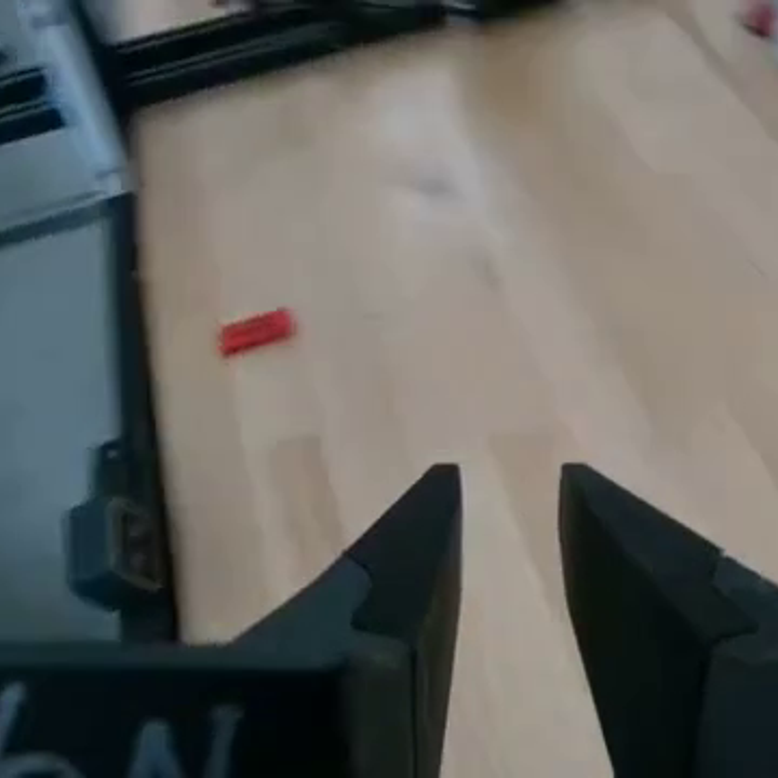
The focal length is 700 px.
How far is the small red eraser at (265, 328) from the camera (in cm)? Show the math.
Real span ~ 5.0 cm
Endpoints: (222, 341), (292, 320)
Span in the image = sqrt((292 - 222)**2 + (341 - 320)**2) = 73 px
Depth = focal length * real span / span in the image = 700 * 5.0 / 73 = 47.9 cm
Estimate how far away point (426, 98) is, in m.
0.598
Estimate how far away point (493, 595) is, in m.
0.370
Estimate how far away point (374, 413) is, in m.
0.438
